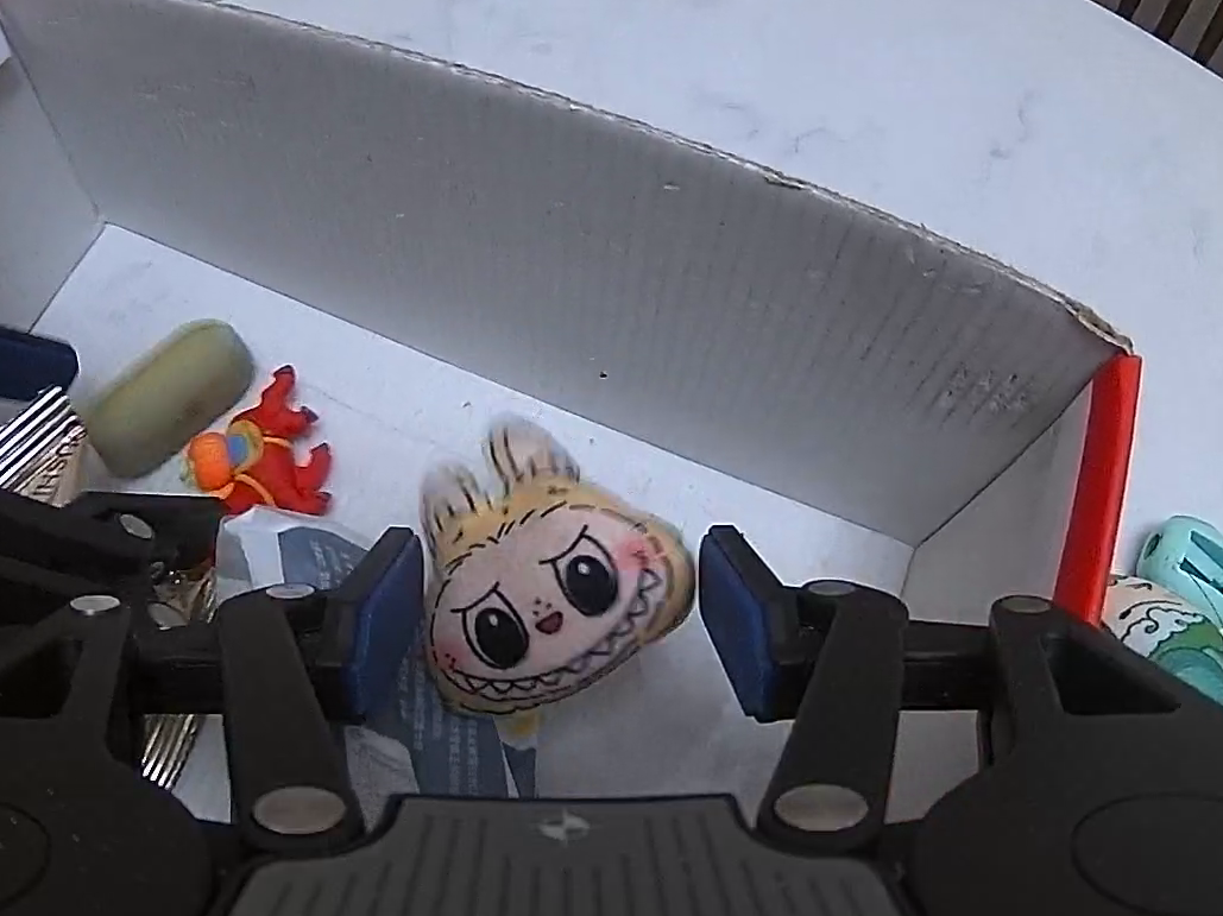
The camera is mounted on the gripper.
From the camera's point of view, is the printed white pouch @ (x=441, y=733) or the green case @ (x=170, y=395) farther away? The more distant is the green case.
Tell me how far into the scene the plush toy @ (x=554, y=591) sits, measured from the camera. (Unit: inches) Estimated at 5.3 inches.
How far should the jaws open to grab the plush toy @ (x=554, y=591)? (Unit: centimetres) 4.1 centimetres or so.
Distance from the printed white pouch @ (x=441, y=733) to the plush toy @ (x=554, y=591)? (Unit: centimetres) About 3.7 centimetres.
